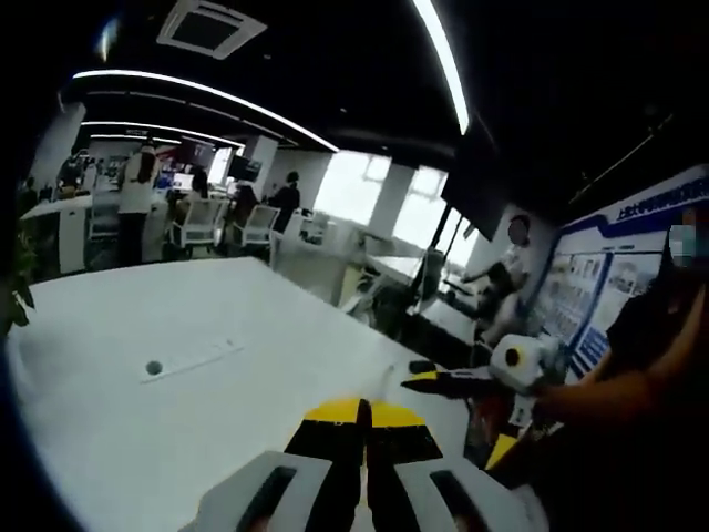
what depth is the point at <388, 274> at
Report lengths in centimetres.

216.4 cm.

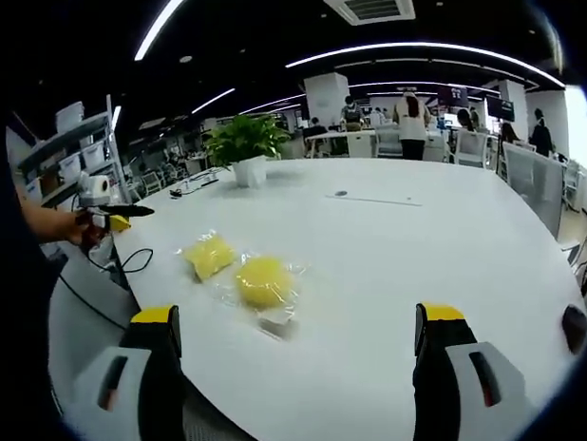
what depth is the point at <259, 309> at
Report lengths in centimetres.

26.5 cm.

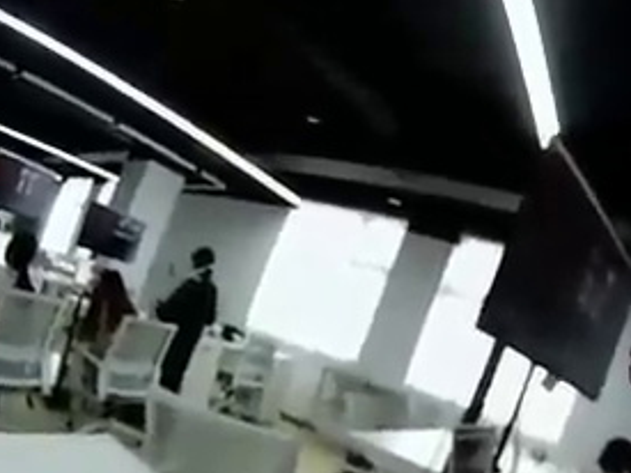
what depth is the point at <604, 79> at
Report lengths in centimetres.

209.5 cm.

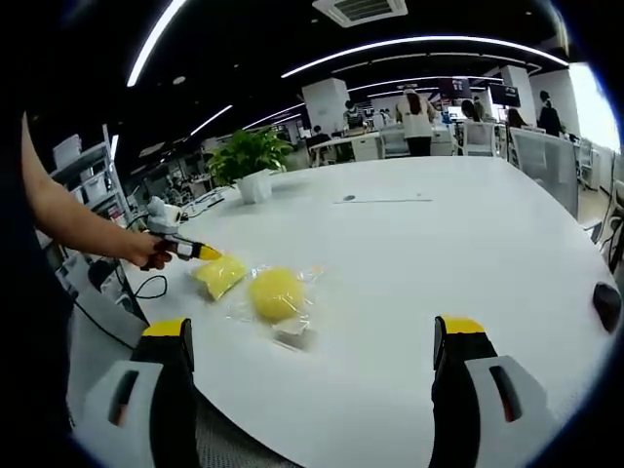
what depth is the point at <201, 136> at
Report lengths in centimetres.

521.8 cm.

